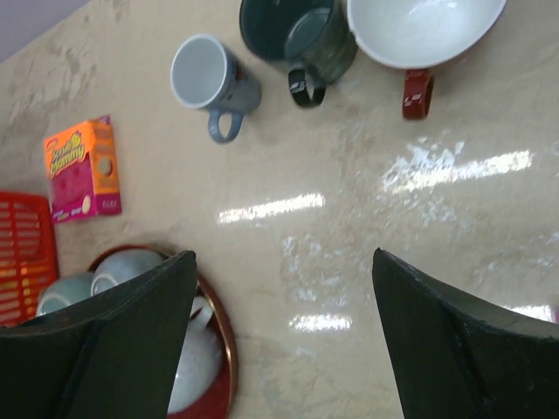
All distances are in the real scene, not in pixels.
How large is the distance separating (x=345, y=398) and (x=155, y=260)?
0.269m

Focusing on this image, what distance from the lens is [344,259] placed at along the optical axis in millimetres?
363

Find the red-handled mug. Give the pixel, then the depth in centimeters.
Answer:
(419, 25), 30.5 centimeters

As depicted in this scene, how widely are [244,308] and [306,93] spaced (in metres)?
0.260

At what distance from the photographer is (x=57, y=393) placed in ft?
0.205

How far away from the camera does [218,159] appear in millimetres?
428

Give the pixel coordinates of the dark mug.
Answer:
(302, 39)

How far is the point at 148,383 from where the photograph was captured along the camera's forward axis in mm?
97

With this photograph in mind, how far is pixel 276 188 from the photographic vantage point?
0.394 m

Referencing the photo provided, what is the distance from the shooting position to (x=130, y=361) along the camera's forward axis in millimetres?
86

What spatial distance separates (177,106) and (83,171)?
6.57 inches

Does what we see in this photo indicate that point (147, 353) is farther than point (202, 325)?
No

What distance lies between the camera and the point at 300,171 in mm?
381

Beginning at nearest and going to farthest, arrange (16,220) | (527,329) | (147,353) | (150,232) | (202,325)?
(527,329)
(147,353)
(202,325)
(150,232)
(16,220)

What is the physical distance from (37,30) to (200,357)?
0.603 metres

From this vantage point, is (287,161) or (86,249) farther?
(86,249)

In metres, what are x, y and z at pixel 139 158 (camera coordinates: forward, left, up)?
(0.487, 0.210, 0.080)

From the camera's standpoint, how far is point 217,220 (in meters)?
0.432

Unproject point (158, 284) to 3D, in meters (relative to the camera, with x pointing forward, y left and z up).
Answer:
(0.104, 0.039, -0.021)
